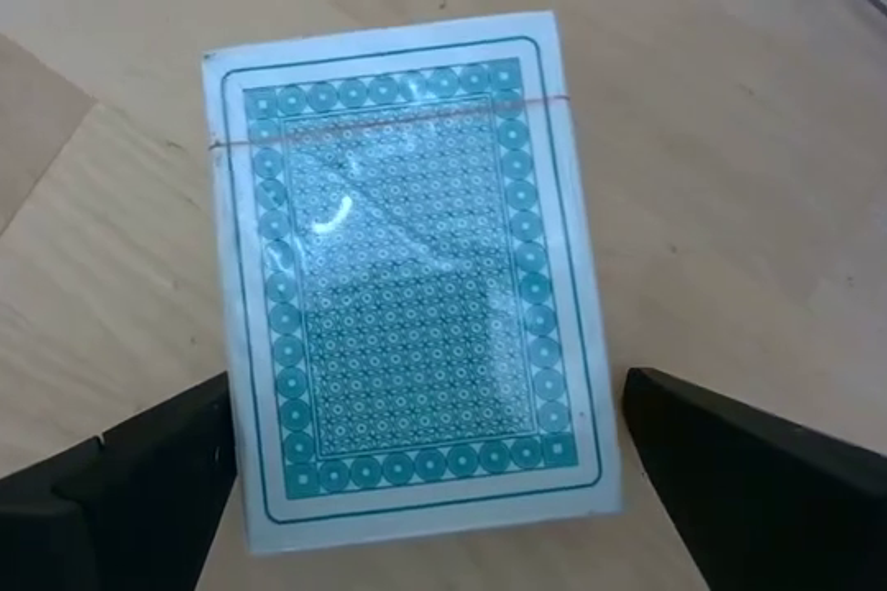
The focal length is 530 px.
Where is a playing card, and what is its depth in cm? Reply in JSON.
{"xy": [419, 358], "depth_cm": 9.6}
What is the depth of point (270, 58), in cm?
10.0
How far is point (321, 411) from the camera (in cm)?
9.5
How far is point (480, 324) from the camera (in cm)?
9.6
